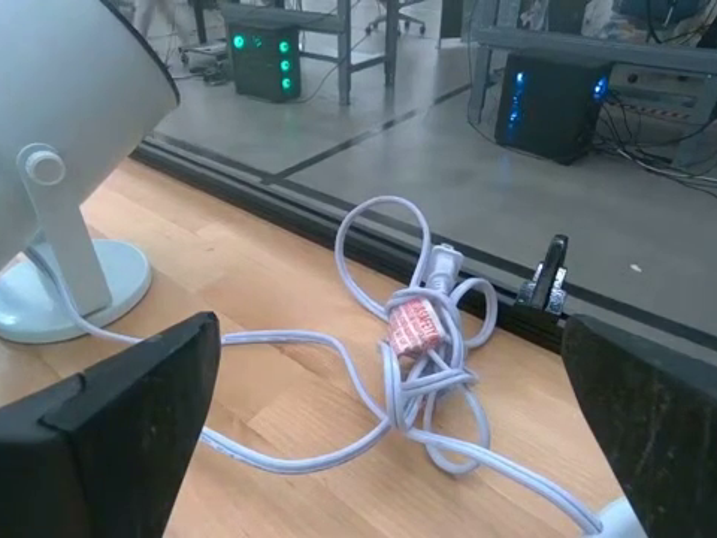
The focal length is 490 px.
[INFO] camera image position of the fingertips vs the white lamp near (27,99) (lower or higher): lower
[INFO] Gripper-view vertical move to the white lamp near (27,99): up
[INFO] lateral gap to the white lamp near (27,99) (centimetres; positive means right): -16.8
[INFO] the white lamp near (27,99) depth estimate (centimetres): 23.7
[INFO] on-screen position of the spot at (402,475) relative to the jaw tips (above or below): below
